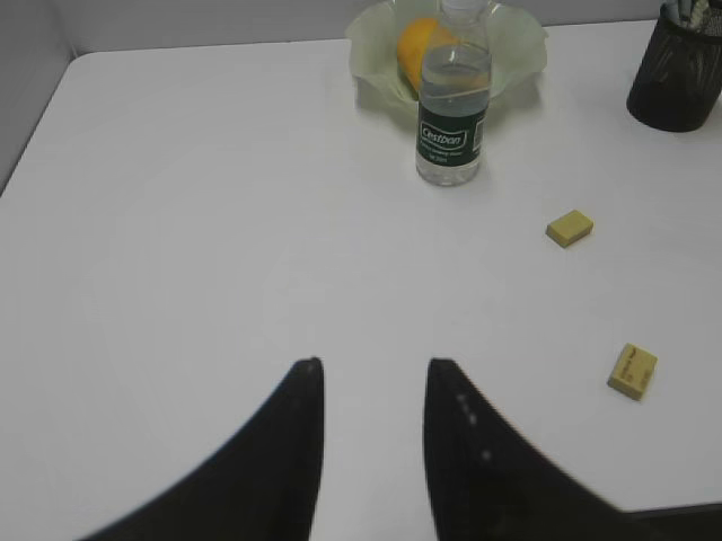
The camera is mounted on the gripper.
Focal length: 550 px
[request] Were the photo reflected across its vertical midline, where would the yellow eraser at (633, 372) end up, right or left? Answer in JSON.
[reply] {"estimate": "left"}
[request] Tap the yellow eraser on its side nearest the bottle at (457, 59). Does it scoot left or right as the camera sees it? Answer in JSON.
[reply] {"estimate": "right"}
